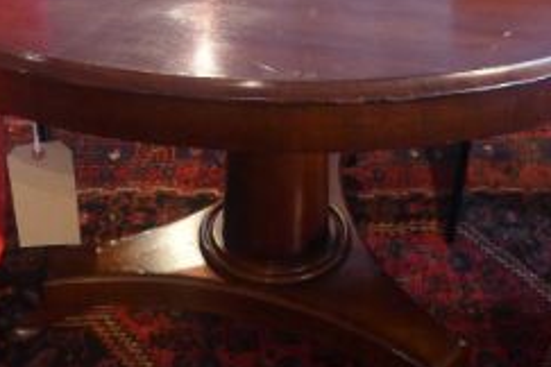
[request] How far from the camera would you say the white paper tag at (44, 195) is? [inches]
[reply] Approximately 62.2 in.
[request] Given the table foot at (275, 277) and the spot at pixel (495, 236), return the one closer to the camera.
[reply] Looks like the table foot at (275, 277).
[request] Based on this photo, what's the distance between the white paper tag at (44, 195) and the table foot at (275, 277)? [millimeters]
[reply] Estimated: 426 mm.
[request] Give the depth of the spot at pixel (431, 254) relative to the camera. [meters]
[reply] About 2.082 m.
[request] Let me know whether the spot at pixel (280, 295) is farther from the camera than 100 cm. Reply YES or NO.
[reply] YES
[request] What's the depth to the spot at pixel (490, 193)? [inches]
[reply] That's 89.8 in.
